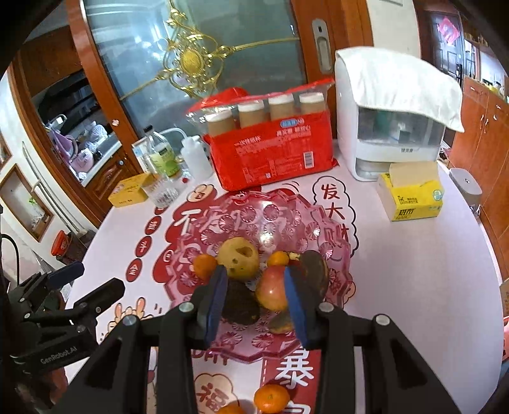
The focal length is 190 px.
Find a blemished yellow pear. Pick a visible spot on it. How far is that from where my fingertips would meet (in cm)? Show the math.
Where the fingertips would meet: pixel (256, 272), depth ≈ 12.9 cm
Blemished yellow pear: pixel (238, 256), depth ≈ 28.3 cm
Forward = object depth - fingertip depth = 28.3 - 12.9 = 15.4 cm
Right of the fingertips ≈ -2.5 cm
Down from the fingertips ≈ 1.9 cm
Straight-line distance = √(forward² + right² + down²) = √(15.4² + (-2.5)² + 1.9²) = 15.7 cm
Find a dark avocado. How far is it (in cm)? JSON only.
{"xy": [239, 302], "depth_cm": 24.0}
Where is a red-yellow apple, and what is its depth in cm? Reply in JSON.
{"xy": [272, 292], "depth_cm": 23.7}
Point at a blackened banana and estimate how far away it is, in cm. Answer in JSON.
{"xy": [314, 270], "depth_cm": 24.1}
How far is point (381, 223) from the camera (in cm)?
32.3
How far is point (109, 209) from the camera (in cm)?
121.2
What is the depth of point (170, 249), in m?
0.402
